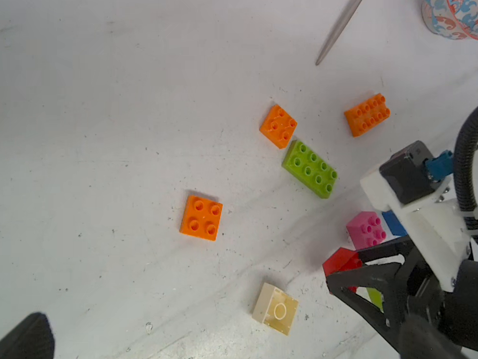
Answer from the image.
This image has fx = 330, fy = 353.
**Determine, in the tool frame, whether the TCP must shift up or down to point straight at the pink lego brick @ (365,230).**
Down.

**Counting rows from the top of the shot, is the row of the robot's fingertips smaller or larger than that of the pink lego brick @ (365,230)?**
Larger.

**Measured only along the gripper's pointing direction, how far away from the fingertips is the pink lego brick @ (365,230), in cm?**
21.5 centimeters.

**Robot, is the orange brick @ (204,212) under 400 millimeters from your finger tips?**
Yes.

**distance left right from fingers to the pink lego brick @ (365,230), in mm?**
Right 149 millimeters.

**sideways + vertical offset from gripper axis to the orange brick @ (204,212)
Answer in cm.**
Left 2.1 centimeters; down 9.0 centimeters.

